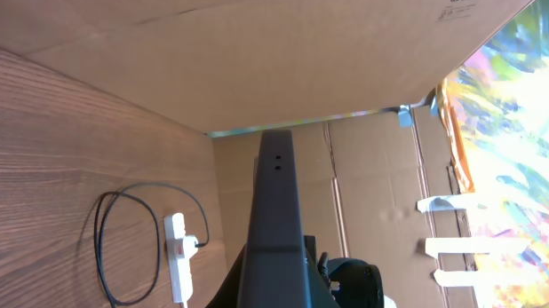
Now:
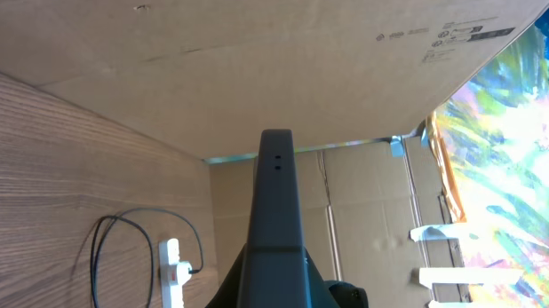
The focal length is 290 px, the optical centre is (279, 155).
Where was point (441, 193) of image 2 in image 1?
[449, 164]
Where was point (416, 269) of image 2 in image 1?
[422, 239]
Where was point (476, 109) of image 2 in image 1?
[490, 76]
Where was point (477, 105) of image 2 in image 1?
[491, 71]
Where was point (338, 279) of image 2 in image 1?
[345, 252]
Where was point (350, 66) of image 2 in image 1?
[360, 26]
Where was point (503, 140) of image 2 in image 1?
[516, 108]
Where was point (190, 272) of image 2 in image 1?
[196, 245]
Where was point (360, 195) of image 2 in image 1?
[366, 167]
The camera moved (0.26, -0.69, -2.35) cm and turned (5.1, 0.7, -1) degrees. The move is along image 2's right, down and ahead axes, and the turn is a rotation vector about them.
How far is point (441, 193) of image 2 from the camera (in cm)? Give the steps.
In image 1: (449, 164)
Lens distortion: small
Without the rotation = (449, 164) rotated by (-5.1, -0.7, 1) degrees = (445, 193)
Disparity in x = 445 - 441 = 4 px, too small to triangulate
Depth ≈ 101.4 cm
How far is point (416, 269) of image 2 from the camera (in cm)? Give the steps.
In image 1: (422, 239)
Lens distortion: small
Without the rotation = (422, 239) rotated by (-5.1, -0.7, 1) degrees = (420, 270)
Disparity in x = 420 - 416 = 4 px, too small to triangulate
Depth ≈ 98.4 cm
